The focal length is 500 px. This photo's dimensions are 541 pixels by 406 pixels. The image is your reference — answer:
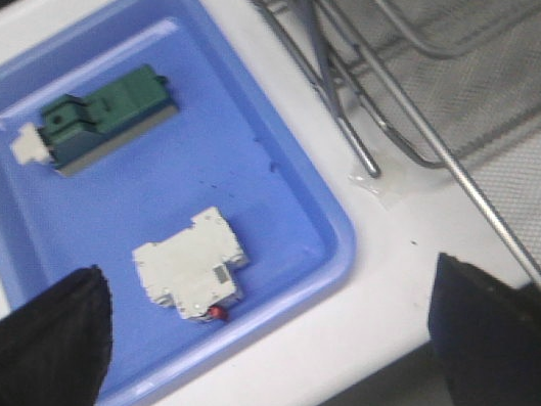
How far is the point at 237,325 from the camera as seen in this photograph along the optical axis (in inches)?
14.51

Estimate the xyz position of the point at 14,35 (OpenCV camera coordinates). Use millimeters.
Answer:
(-273, -179, 533)

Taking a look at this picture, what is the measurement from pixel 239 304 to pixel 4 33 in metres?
0.40

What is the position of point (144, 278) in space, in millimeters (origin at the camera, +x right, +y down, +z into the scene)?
(-94, 57, 380)

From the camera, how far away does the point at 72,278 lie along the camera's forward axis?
0.10 m

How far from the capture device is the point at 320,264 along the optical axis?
385mm

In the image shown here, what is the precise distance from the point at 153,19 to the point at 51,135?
161mm

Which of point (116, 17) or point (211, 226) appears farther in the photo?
point (116, 17)

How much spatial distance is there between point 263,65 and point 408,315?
0.854ft

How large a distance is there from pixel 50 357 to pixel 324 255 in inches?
12.75

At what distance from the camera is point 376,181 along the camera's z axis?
419 millimetres

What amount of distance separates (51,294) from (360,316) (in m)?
0.31

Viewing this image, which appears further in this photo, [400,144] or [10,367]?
[400,144]

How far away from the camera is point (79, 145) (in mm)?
435

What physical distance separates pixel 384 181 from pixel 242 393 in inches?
7.84

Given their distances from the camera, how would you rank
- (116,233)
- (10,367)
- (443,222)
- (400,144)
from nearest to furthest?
(10,367) < (400,144) < (443,222) < (116,233)

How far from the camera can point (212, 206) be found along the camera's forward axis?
430 millimetres

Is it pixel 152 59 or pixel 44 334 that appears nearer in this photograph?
pixel 44 334

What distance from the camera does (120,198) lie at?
44.7cm

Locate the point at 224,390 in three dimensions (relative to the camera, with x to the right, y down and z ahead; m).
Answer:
(-0.034, 0.137, 0.377)

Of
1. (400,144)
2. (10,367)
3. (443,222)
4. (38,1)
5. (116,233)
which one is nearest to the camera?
(10,367)

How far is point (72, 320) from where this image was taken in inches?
3.50

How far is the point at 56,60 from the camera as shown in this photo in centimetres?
48.5
